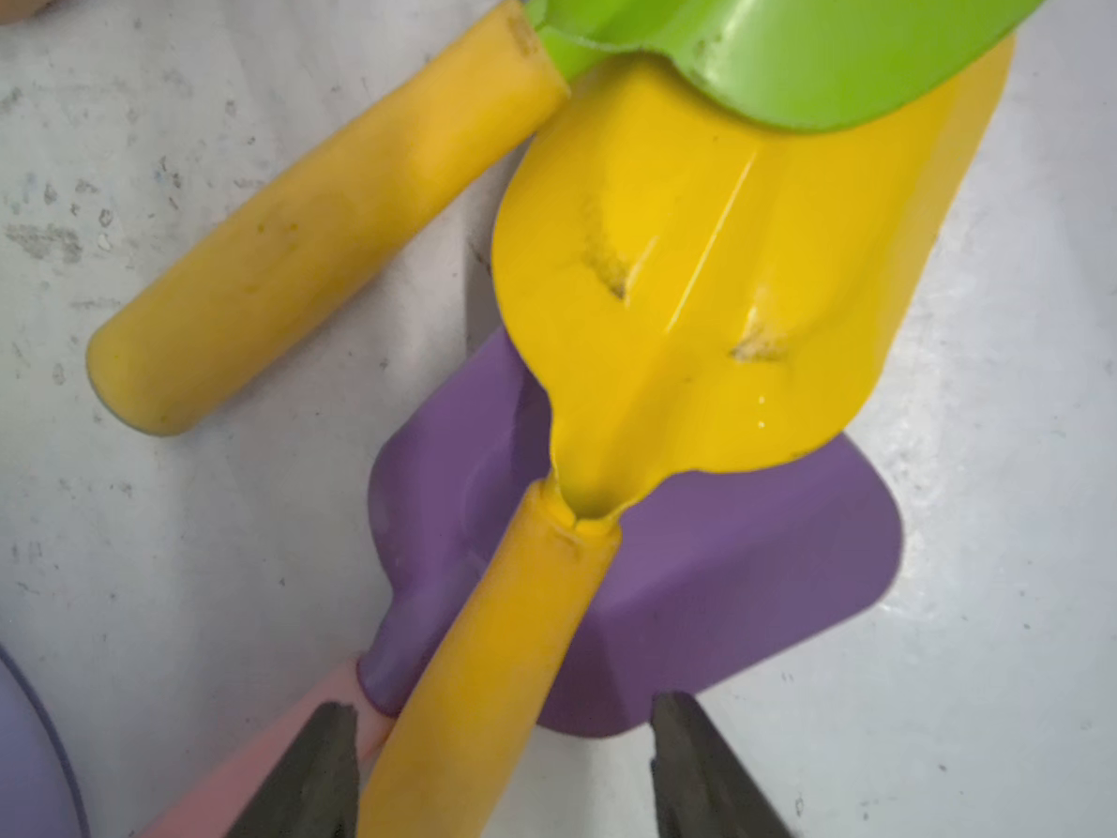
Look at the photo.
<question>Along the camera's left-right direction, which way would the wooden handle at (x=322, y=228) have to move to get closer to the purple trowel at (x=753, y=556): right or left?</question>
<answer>Right</answer>
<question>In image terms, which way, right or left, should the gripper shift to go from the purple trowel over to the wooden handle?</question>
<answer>Left</answer>
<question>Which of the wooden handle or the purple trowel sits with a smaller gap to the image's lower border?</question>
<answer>The purple trowel</answer>
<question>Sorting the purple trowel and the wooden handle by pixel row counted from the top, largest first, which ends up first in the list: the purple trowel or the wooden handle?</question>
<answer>The purple trowel</answer>
